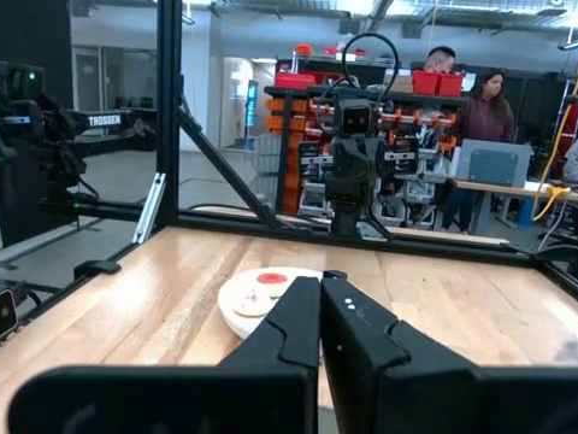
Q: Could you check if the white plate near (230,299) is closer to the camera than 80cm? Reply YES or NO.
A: YES
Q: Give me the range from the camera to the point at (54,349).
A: approximately 38.0cm
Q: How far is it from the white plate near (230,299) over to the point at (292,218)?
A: approximately 38.3cm
